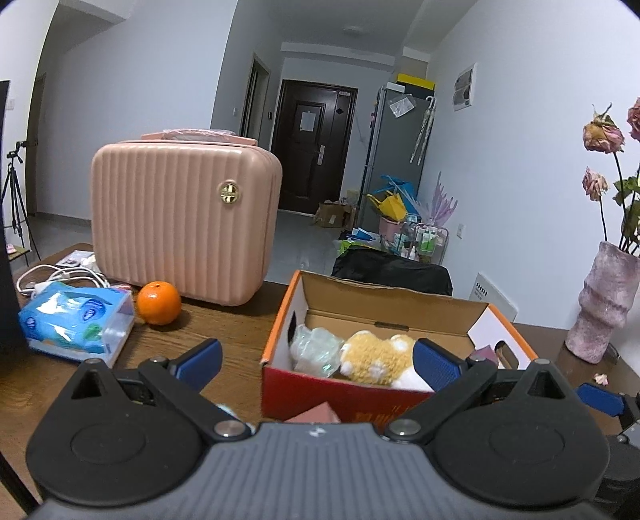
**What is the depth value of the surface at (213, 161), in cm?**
~34.8 centimeters.

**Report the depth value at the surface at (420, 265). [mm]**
~1178 millimeters.

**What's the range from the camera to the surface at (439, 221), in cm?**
~209.6 centimeters.

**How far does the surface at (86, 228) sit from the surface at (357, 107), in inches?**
~161.7 inches.

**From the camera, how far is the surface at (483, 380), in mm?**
~79 millimeters.

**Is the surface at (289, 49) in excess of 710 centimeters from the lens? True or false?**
False.

